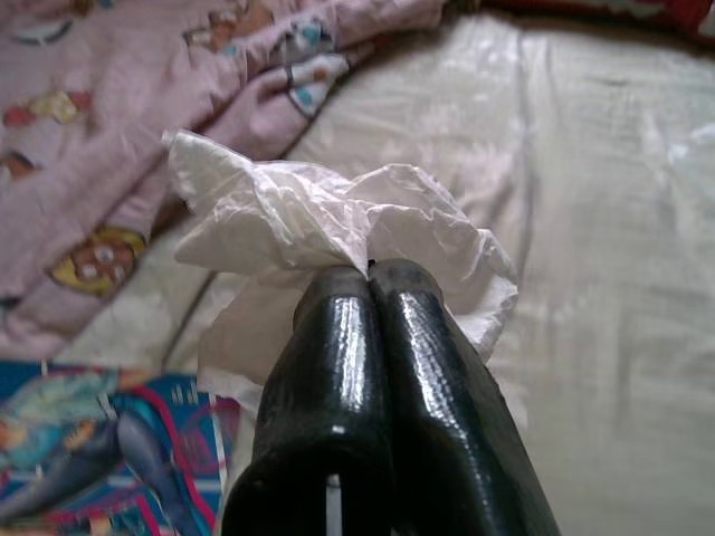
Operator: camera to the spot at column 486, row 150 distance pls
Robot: Around 56.4 centimeters.
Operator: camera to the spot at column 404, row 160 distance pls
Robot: Around 55.3 centimeters.
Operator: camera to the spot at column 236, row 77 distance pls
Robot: Around 53.9 centimeters.
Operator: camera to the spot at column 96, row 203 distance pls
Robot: Around 41.0 centimeters.
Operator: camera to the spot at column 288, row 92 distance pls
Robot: Around 57.9 centimeters.
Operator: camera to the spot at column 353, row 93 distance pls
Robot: Around 66.4 centimeters.
